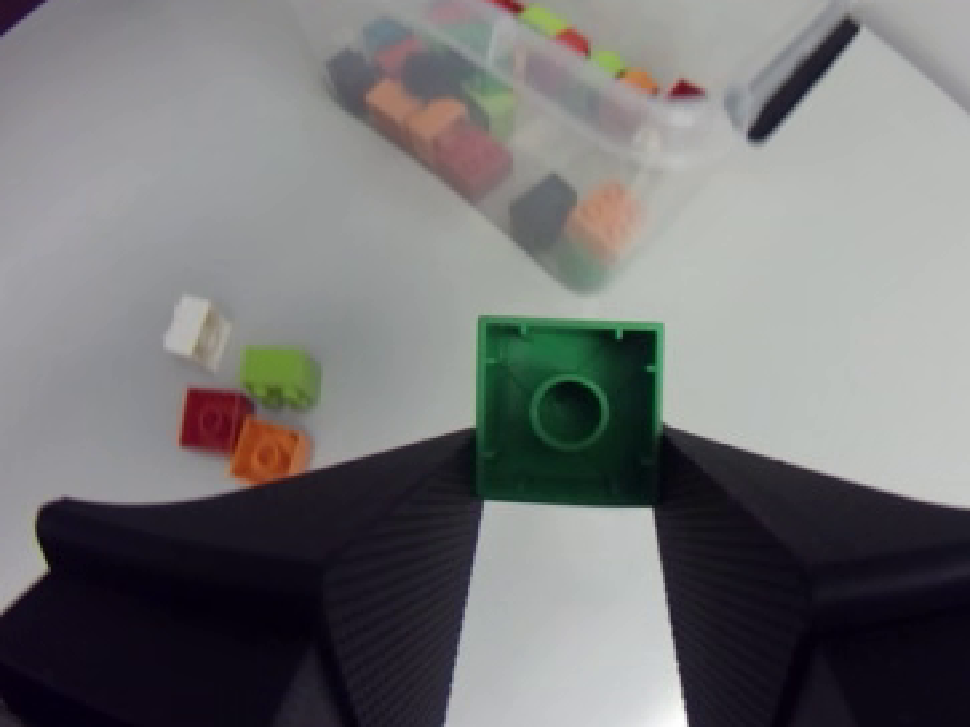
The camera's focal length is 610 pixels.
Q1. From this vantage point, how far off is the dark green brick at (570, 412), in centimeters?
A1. 10.0 cm

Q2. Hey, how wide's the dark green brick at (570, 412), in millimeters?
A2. 30 mm

